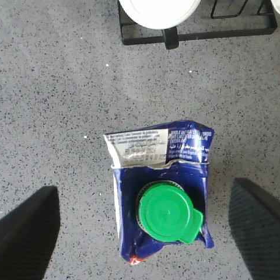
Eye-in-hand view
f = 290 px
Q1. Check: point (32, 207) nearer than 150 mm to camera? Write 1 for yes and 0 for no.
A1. 1

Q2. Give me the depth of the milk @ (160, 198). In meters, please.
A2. 0.17 m

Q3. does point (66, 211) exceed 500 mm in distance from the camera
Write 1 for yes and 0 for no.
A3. 0

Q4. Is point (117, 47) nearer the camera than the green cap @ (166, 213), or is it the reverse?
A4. the green cap @ (166, 213)

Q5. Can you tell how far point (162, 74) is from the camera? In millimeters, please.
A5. 410 mm

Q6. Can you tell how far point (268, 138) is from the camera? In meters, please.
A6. 0.39 m

